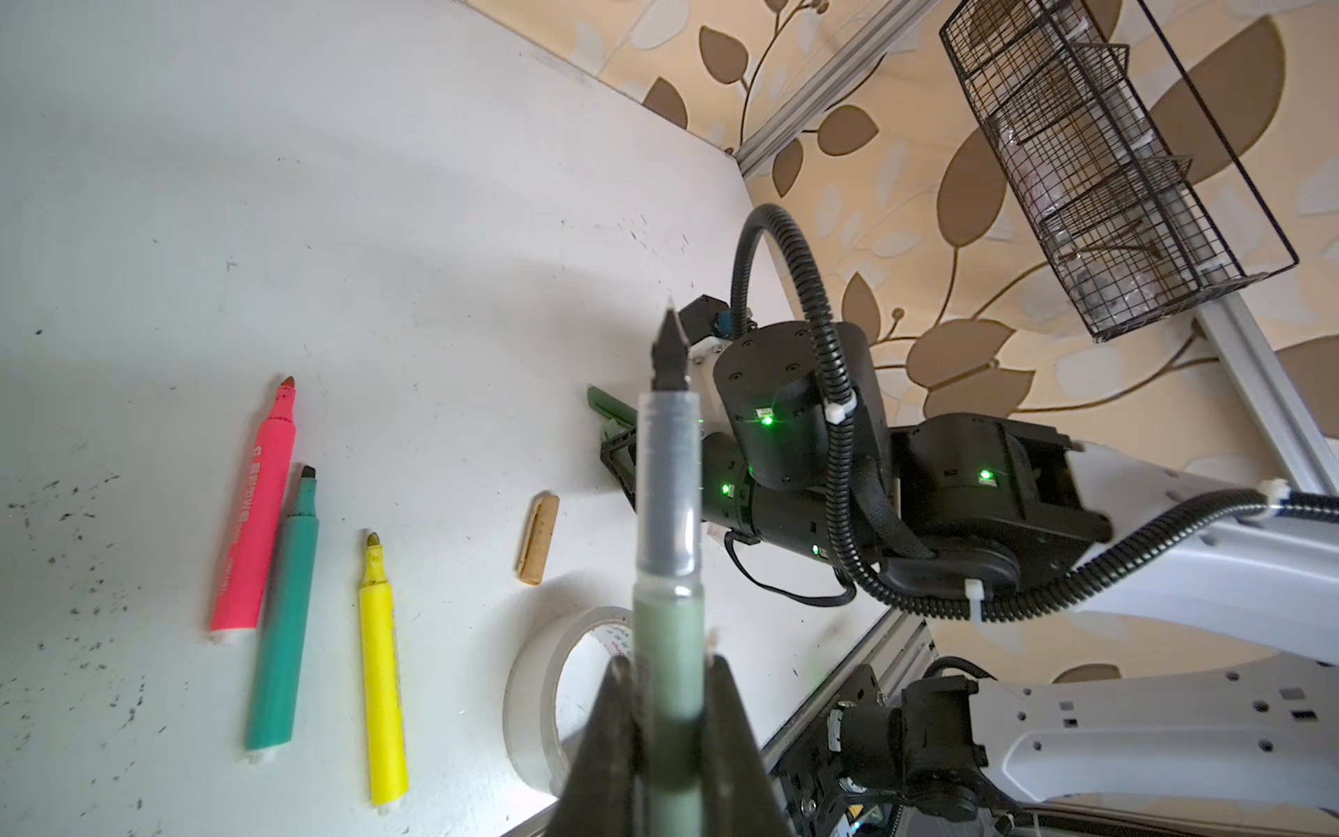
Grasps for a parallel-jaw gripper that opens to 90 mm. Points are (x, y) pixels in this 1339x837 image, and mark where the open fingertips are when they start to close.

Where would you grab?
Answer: [[191, 555], [340, 547]]

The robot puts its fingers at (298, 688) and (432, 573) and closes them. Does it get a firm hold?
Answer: No

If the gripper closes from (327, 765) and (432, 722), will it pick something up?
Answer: Yes

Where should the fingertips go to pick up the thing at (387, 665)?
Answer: [[340, 691], [418, 657]]

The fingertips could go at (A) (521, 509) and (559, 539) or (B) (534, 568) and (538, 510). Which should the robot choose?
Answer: A

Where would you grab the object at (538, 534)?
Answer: [[511, 529], [559, 546]]

